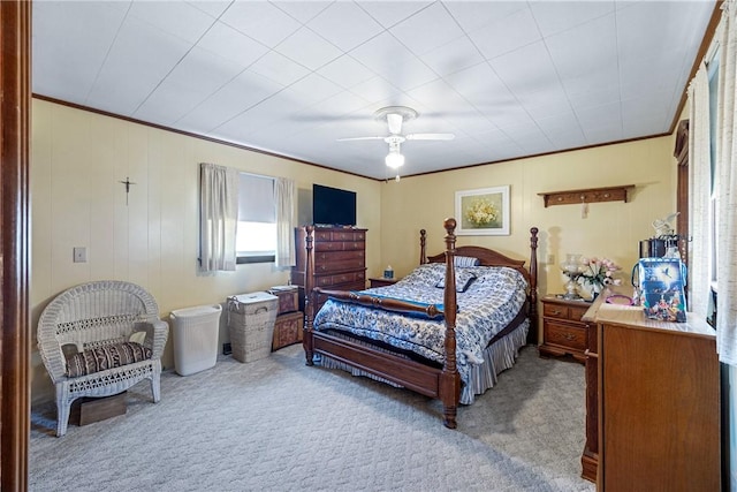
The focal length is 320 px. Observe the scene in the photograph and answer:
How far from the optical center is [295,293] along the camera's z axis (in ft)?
14.4

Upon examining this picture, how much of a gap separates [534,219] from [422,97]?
264cm

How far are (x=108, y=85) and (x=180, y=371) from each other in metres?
2.64

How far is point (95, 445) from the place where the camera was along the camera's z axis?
7.25 ft

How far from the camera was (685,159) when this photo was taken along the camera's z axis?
267cm

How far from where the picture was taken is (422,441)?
2260 millimetres

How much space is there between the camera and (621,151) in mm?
3795

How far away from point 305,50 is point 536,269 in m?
3.77

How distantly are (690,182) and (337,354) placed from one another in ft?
9.67

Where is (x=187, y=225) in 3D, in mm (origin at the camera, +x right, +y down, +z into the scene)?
(-2021, -231, 3613)

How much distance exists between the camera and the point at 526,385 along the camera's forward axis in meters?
3.09

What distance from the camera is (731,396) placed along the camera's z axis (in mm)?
1380

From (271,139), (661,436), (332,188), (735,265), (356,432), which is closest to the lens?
(735,265)

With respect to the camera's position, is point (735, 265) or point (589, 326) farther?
point (589, 326)

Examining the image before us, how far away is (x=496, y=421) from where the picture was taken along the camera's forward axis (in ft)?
8.20

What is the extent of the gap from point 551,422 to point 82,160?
452cm

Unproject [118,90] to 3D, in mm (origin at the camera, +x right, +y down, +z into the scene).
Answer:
(-1990, -1235, 2576)

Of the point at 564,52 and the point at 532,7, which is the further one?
the point at 564,52

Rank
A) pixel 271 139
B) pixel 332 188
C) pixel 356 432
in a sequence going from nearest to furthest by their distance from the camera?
pixel 356 432
pixel 271 139
pixel 332 188

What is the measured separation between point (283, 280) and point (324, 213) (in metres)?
1.12

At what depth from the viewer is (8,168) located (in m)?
0.49

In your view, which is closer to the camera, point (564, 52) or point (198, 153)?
point (564, 52)

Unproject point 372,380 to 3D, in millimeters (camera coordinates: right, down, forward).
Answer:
(40, 1328, 3197)
